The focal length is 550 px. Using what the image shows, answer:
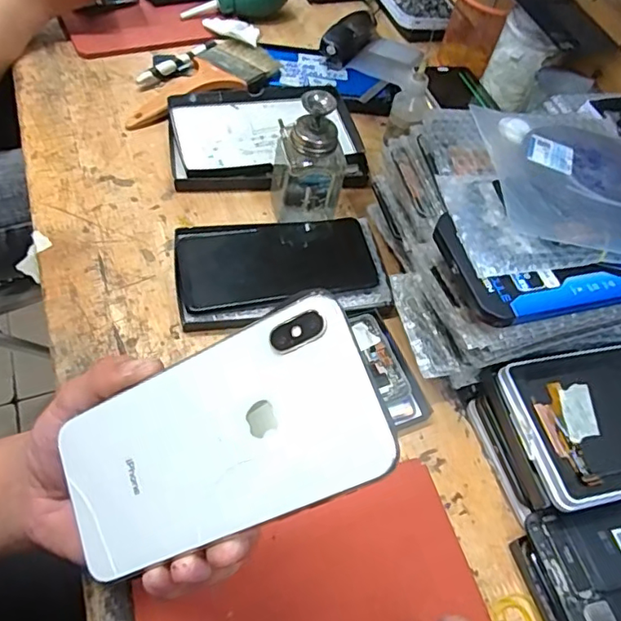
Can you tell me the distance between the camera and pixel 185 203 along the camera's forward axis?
1.663ft

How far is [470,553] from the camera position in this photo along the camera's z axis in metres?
0.37

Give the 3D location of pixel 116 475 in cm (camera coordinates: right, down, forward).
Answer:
(-8.0, 6.8, 23.3)

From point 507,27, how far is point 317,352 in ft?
1.75

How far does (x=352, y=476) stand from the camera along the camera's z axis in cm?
19.6

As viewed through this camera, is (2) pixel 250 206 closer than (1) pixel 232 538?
No

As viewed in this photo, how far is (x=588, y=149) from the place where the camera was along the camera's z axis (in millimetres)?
395

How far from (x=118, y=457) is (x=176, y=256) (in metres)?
0.26

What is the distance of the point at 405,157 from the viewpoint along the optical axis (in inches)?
17.19

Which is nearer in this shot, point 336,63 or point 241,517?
point 241,517

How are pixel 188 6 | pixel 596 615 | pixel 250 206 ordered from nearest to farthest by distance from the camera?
1. pixel 596 615
2. pixel 250 206
3. pixel 188 6

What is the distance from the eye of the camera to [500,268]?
13.47 inches

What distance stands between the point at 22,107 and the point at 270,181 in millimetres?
260

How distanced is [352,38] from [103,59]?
0.28 meters

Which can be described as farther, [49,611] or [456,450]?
[49,611]

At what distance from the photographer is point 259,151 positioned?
551mm

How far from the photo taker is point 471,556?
37.4 centimetres

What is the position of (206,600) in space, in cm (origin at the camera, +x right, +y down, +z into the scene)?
(-6.1, 17.0, 33.4)

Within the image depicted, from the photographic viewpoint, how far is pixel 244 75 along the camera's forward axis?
584 mm

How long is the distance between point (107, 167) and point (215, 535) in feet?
1.34

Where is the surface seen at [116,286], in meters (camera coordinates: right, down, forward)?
(-0.156, -0.020, 0.450)

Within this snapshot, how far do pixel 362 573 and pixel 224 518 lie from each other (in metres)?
0.18

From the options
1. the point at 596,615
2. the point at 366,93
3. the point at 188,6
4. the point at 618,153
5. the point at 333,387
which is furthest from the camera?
the point at 188,6
